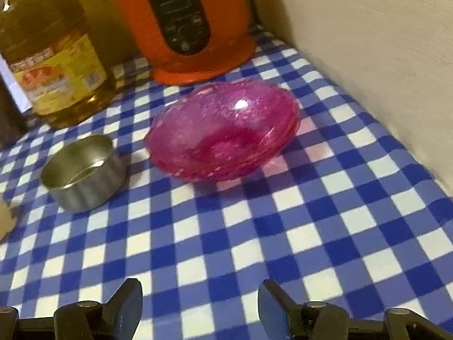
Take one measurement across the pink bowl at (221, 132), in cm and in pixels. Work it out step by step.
Physical size ≈ 17.8 cm
Opposite edges: (156, 165), (293, 96)
Size in pixels = √((293 − 156)² + (165 − 96)²) = 153 px
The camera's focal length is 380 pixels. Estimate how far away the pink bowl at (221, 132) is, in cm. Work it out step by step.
Distance = focal length × physical size ÷ size in pixels = 380 × 17.8 ÷ 153 = 44.2 cm
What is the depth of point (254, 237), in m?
0.36
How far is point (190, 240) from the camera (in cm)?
38.6
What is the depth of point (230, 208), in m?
0.40
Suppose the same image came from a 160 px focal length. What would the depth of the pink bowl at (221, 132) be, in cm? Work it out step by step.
Distance = focal length × physical size ÷ size in pixels = 160 × 17.8 ÷ 153 = 18.6 cm
